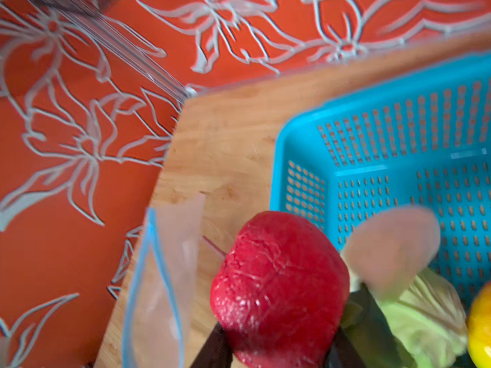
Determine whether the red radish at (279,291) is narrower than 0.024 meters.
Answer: no
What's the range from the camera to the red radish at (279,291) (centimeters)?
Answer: Depth: 7.2 centimeters.
